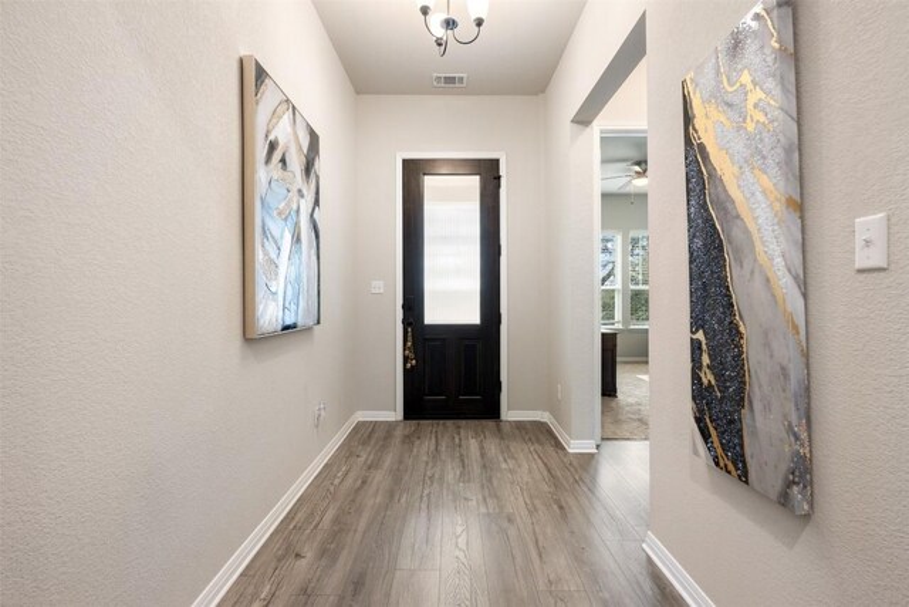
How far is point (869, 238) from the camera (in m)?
0.888
